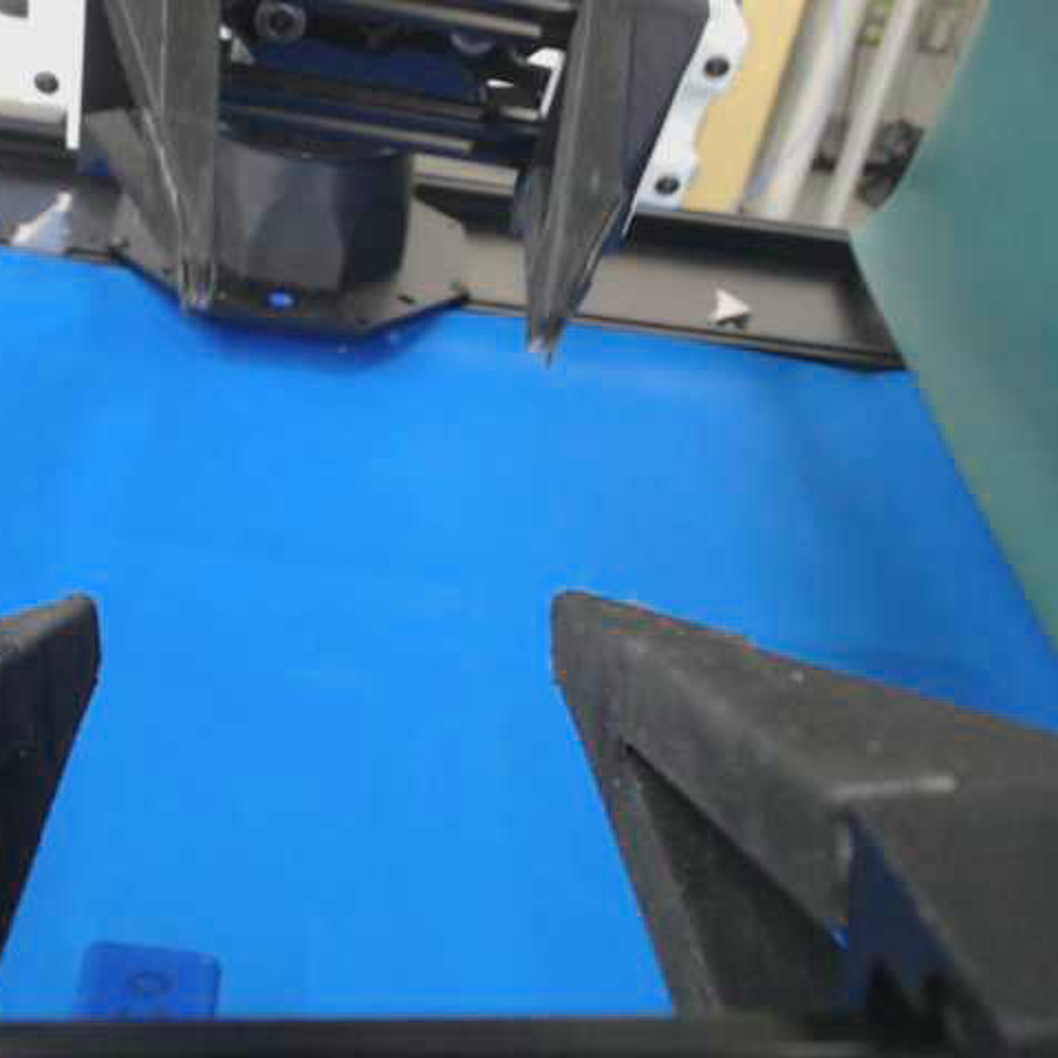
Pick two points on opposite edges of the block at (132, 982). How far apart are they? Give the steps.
Physical span ≈ 4.2 cm
Edges: (78, 978), (219, 989)
Apparent span = sqrt((219 - 78)^2 + (989 - 978)^2) = 141 px
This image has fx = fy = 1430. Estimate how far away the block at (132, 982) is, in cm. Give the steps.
Depth = focal length * physical span / apparent span = 1430 * 4.2 / 141 = 42.6 cm
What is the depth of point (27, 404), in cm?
66.4
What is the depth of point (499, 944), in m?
0.479
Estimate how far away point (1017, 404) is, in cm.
70.5
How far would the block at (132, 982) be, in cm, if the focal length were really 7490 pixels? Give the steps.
Depth = focal length * physical span / apparent span = 7490 * 4.2 / 141 = 223.1 cm
